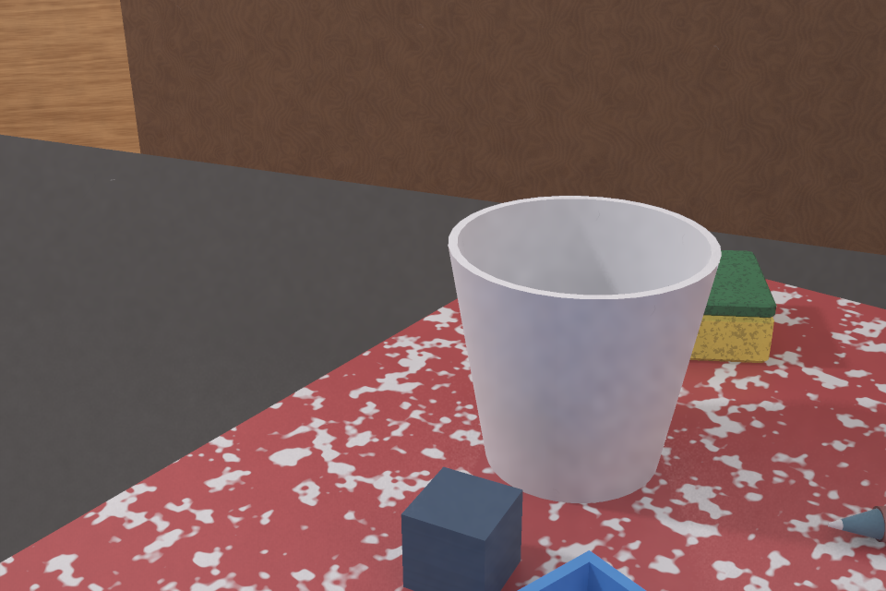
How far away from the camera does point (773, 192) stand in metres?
0.77

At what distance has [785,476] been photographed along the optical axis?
0.36 m

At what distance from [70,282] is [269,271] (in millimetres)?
96

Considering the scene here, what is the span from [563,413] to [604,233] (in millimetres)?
82

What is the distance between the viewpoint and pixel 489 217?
36.5 cm

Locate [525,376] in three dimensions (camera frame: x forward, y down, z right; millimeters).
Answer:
(322, 25, 26)

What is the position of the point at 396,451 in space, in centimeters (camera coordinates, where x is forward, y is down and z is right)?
(37.4, 5.6, -1.7)

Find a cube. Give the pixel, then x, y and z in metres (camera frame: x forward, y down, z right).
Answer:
(461,534), at (0.290, 0.066, 0.005)

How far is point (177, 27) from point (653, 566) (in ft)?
2.43

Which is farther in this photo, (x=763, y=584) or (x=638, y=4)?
(x=638, y=4)

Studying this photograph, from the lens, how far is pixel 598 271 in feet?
1.25

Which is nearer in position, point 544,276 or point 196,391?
point 544,276

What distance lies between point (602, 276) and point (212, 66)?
629 mm

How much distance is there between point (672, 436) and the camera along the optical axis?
0.38 m

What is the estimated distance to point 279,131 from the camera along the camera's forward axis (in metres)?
0.92

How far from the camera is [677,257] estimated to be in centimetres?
35.8

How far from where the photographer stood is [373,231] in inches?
22.36

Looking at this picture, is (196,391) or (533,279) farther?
(196,391)
